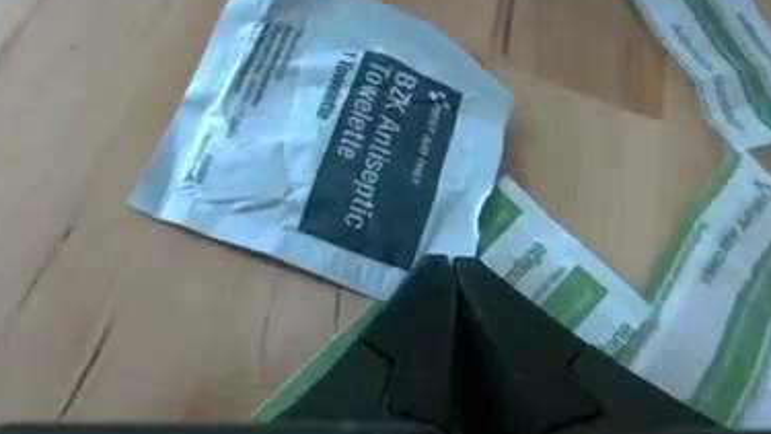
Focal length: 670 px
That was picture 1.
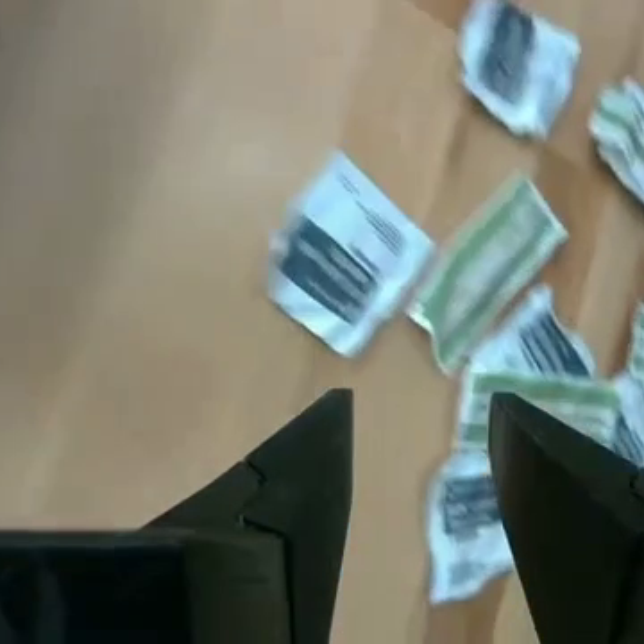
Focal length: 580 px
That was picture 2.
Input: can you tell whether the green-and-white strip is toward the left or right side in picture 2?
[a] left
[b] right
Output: [b]
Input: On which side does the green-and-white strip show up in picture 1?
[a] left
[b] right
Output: [b]
